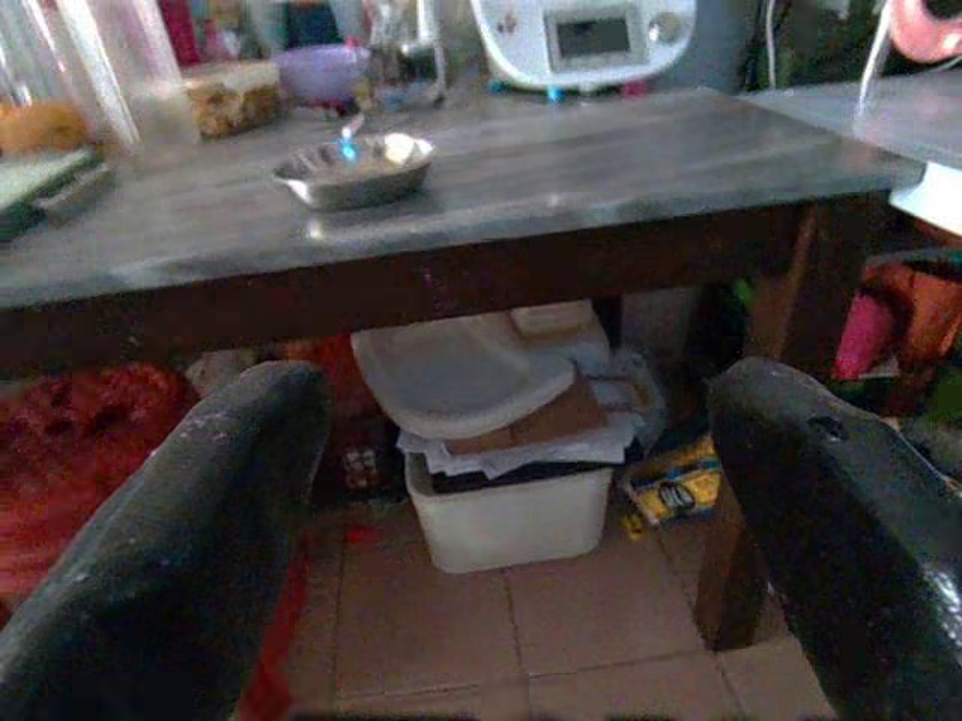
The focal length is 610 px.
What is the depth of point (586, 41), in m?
0.720
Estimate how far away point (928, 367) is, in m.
1.002
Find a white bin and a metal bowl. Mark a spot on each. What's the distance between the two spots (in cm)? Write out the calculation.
White bin: pixel (549, 518), depth ≈ 96.1 cm
Metal bowl: pixel (352, 179), depth ≈ 43.3 cm
Gap across the image ≈ 42.3 cm
Depth gap = 96.1 − 43.3 = 52.8 cm
Distance = √(gap across the image² + depth gap²) = √(42.3² + 52.8²) = 67.7 cm
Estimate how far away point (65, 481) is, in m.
0.633
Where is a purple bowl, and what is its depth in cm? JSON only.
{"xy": [319, 74], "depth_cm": 78.2}
